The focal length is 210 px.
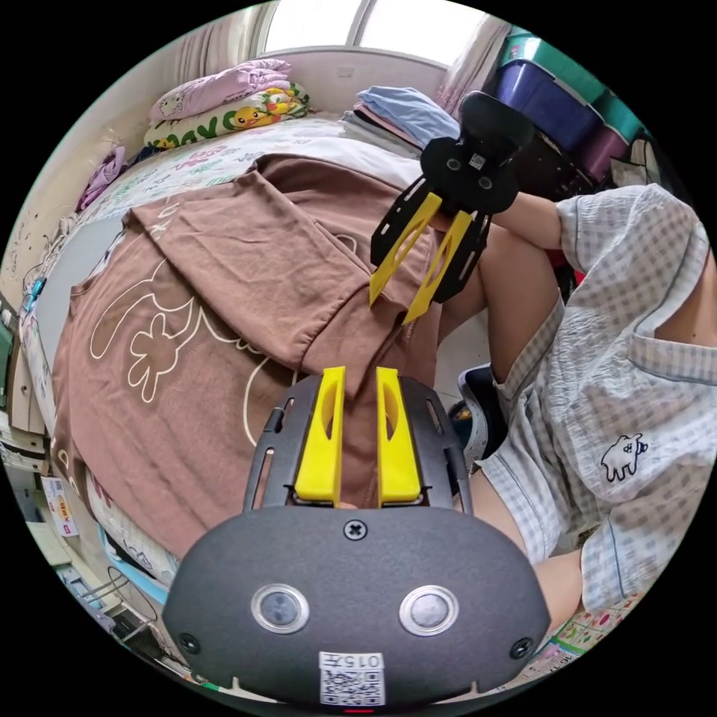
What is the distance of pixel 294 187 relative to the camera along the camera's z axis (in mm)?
433

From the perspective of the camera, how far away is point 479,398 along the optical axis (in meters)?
0.716

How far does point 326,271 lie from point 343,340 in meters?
0.139

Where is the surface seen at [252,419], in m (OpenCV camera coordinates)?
(-0.163, 0.082, 0.281)

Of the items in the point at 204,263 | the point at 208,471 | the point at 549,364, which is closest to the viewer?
the point at 208,471

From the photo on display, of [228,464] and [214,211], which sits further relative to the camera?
[214,211]

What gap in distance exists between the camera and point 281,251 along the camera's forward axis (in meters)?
0.354

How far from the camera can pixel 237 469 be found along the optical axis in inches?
9.96

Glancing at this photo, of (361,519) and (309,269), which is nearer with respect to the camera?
(361,519)

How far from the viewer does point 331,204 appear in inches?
17.50

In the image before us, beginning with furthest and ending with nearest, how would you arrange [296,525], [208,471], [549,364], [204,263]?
[549,364]
[204,263]
[208,471]
[296,525]

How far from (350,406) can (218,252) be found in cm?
40.3

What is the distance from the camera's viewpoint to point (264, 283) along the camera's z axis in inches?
13.14

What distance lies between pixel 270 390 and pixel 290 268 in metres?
0.220

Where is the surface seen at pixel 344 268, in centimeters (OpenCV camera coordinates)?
(-3.2, -17.3, 35.5)

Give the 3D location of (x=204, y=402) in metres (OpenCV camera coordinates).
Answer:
(-0.249, 0.060, 0.272)

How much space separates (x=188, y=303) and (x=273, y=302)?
18.3cm

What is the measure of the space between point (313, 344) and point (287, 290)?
4.59 inches

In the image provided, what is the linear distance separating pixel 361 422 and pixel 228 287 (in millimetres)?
329

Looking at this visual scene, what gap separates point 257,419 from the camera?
0.926 ft

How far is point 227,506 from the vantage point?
0.759 ft

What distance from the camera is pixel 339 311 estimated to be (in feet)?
1.093

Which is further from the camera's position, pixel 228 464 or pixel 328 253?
pixel 328 253
